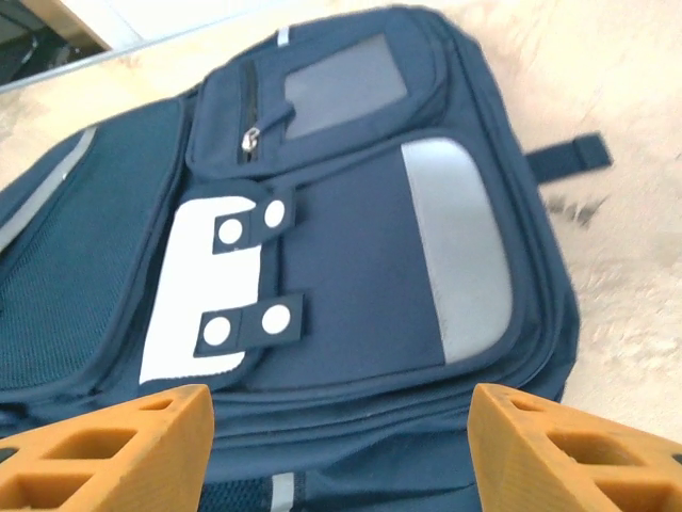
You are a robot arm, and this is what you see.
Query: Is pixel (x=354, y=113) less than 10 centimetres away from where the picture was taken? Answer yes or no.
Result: No.
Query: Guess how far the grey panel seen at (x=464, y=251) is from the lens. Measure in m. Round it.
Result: 0.18
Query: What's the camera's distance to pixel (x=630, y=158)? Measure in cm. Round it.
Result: 26
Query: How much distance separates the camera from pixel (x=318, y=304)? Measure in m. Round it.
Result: 0.19
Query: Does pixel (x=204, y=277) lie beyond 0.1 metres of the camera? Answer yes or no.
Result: Yes.
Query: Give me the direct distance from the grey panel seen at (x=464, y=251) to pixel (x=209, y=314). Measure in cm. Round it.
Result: 12
